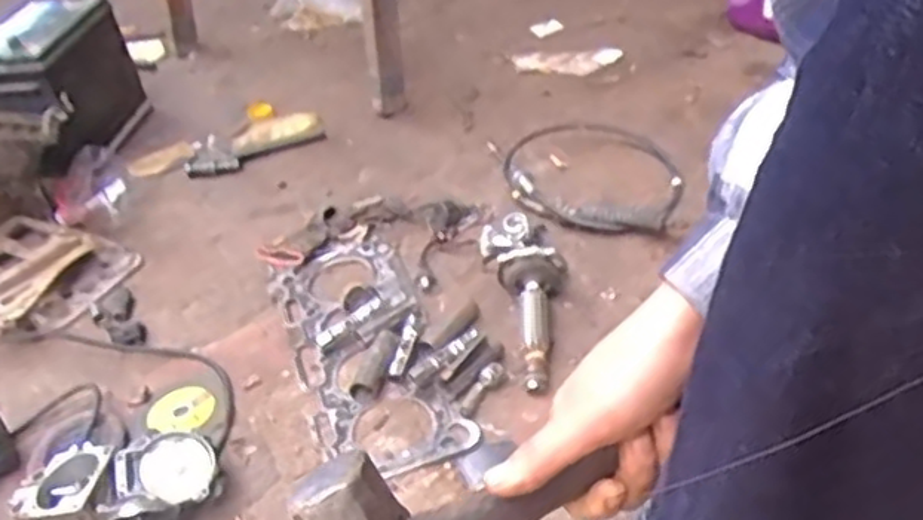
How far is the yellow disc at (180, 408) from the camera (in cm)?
80.5
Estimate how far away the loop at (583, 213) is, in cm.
106.2
